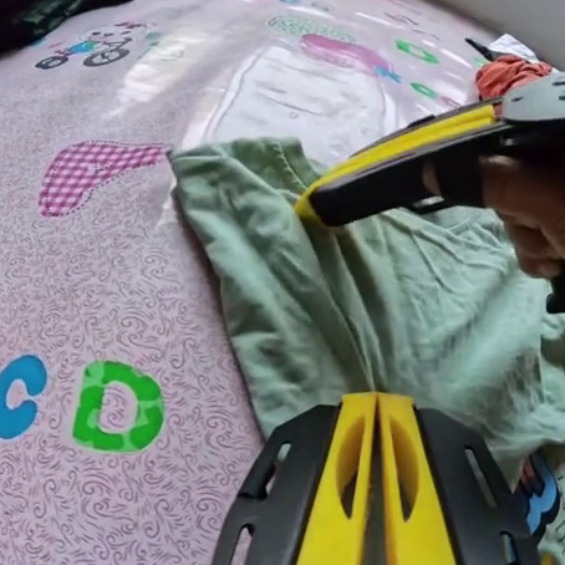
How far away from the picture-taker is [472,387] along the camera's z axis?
0.187m

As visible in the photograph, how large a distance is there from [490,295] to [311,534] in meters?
0.236

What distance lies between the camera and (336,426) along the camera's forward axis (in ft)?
0.317

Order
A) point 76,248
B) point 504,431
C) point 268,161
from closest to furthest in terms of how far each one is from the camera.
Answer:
point 504,431, point 76,248, point 268,161

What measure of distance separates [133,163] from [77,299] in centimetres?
12.3

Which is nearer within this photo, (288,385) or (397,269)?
(288,385)

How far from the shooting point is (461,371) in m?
0.199

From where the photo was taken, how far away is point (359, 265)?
8.82 inches

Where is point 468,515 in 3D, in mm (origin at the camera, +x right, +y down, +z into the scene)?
(41, 50, 58)

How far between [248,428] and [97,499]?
3.16 inches

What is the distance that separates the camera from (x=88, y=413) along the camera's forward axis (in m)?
0.148

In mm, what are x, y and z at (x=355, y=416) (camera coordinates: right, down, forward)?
(22, 41, 101)

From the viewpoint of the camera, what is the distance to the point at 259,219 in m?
0.212

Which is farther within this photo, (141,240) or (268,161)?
(268,161)

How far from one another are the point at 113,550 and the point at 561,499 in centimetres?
28.2

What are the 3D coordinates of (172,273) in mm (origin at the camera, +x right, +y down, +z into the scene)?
(-62, -8, 202)

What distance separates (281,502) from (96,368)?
0.129m

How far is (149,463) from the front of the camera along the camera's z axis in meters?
0.141

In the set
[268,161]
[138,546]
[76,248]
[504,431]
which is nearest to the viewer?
[138,546]

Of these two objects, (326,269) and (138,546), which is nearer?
(138,546)

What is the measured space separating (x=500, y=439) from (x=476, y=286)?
0.390 feet

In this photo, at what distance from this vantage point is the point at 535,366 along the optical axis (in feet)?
0.654

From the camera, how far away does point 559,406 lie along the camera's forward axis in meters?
0.187
